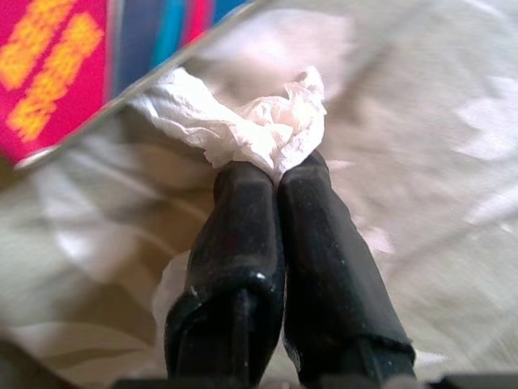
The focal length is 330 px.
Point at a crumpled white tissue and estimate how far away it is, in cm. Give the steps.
Location: (259, 130)
Edge pixels: (155, 125), (324, 123)
Size in the image = √((324 − 155)² + (125 − 123)²) = 169 px
True size ≈ 4.9 cm
Depth = focal length × true size ÷ size in the image = 330 × 4.9 ÷ 169 = 9.6 cm
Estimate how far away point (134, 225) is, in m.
0.097
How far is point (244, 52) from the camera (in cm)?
8.7
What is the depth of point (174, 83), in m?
0.088
